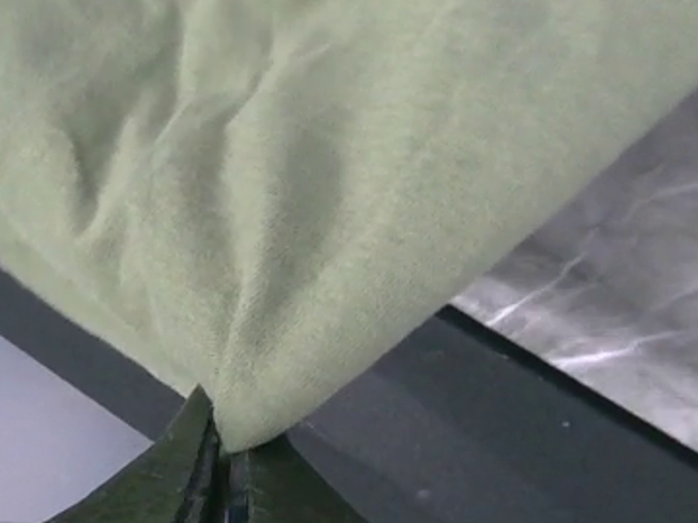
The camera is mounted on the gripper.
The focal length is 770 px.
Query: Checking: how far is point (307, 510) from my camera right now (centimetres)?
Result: about 8.2 cm
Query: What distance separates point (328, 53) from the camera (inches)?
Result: about 6.7 in
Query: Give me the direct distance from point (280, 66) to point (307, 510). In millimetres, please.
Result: about 115 mm
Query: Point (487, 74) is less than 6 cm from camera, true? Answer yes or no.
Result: no
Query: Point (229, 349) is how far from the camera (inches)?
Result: about 5.1 in
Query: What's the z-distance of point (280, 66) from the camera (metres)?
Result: about 0.171 m
